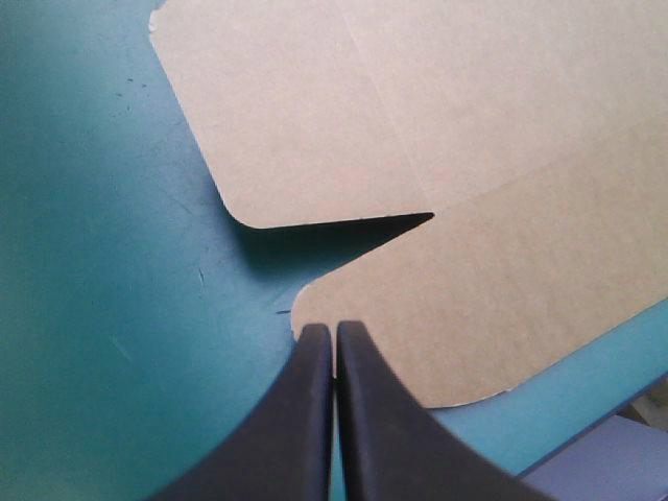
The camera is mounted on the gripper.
What's the camera's distance to the spot at pixel <126, 445>?
=> about 26.2 centimetres
camera to the spot at pixel <579, 379> distance pls
=> about 29.0 centimetres
Which is the far one, the spot at pixel <546, 454> or the spot at pixel <105, 31>?
=> the spot at pixel <105, 31>
Tell me the distance between the spot at pixel <105, 31> and the spot at pixel <546, 454>.
=> about 38.5 centimetres
What's the depth to the spot at pixel <21, 223>?
=> about 30.5 centimetres
Compute the depth of the spot at pixel <317, 272> in camera coordinates.
=> about 30.5 centimetres
